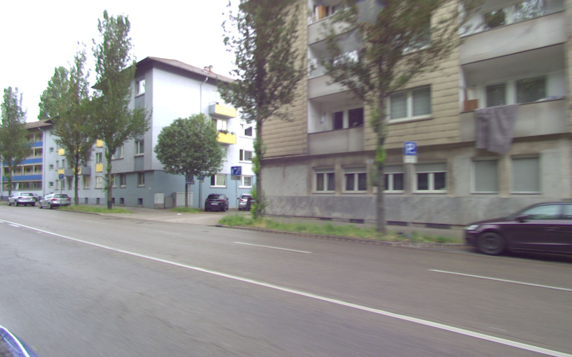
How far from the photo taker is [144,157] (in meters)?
30.8

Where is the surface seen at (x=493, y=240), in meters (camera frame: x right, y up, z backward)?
(5.38, -1.55, -8.70)

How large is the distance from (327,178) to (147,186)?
19235 mm

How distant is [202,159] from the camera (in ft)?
94.5

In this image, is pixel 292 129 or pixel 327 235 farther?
pixel 292 129

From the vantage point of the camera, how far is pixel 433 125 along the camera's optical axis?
13998 millimetres

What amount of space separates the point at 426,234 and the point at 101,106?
24.9 metres

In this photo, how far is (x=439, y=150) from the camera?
46.2 ft

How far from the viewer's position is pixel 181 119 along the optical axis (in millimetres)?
27489

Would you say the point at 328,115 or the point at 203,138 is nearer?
the point at 328,115

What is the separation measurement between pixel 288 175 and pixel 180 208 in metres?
11.7

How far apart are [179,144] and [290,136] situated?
11064 millimetres

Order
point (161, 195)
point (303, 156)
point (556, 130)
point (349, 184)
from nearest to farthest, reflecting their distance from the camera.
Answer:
point (556, 130)
point (349, 184)
point (303, 156)
point (161, 195)

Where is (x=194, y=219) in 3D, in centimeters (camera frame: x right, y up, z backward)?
(-472, -208, -1795)

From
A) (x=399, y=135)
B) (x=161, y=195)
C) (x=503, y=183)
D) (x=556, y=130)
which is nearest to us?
(x=556, y=130)

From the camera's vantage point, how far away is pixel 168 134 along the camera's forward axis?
88.8ft

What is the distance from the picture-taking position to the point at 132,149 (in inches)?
1278

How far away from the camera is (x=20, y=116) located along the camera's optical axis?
4626 cm

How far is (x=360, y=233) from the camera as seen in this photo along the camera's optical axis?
1118 cm

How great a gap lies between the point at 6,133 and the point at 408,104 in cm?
5180

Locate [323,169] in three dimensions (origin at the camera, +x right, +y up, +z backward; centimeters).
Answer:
(200, 47, -1826)

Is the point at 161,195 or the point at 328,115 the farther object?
the point at 161,195

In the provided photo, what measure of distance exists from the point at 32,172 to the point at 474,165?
69863mm
